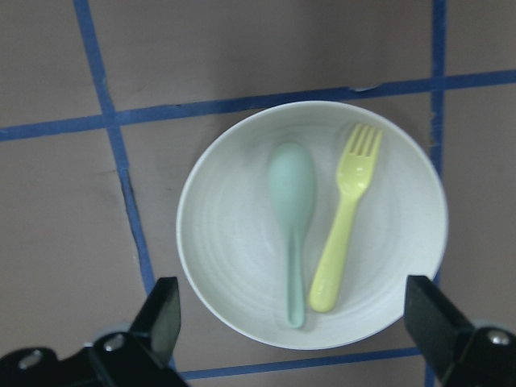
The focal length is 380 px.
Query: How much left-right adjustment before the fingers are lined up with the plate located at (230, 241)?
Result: 4.3 cm left
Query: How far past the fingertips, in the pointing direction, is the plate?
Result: 14.4 cm
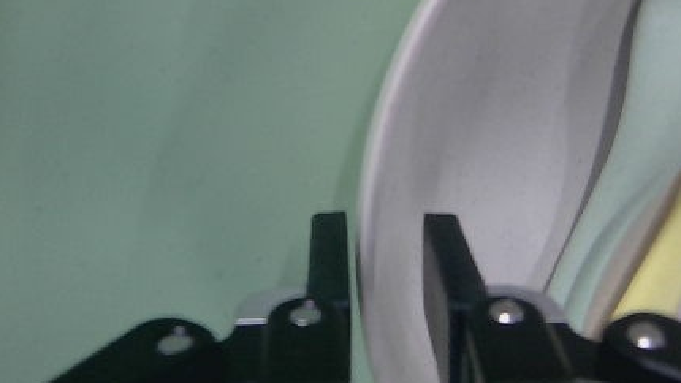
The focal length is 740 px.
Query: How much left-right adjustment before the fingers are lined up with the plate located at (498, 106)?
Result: 2.8 cm right
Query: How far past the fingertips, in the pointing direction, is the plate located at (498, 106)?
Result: 3.4 cm
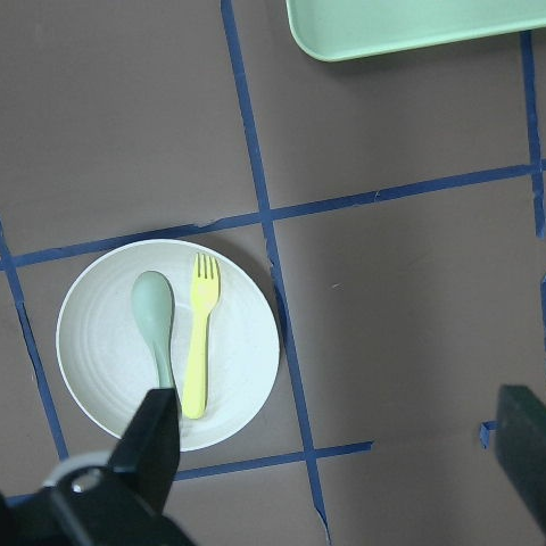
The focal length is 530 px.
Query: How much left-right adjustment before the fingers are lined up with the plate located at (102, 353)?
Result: 20.2 cm left
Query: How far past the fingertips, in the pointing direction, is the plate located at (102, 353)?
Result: 32.0 cm
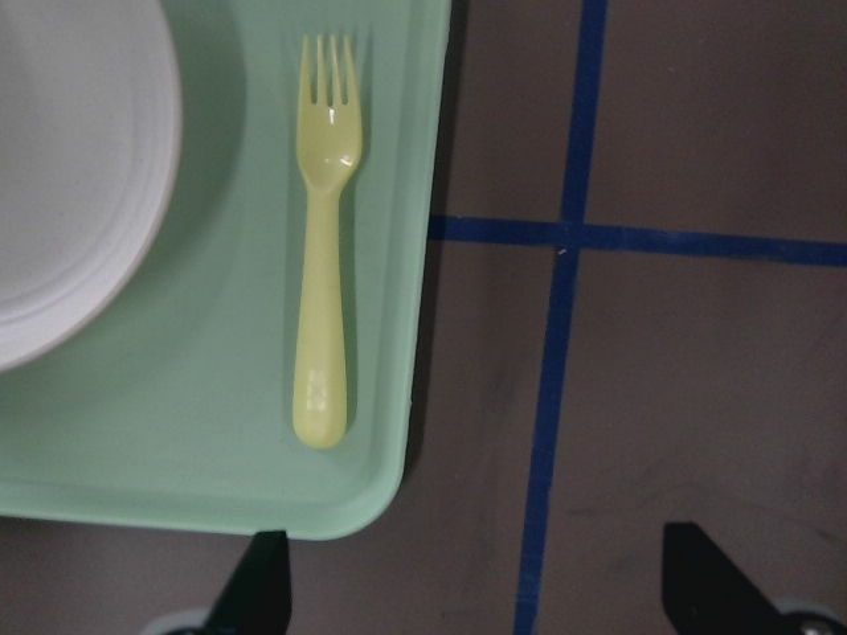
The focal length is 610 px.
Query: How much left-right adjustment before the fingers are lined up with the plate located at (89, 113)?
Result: 14.2 cm left
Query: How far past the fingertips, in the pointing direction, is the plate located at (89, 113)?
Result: 8.8 cm
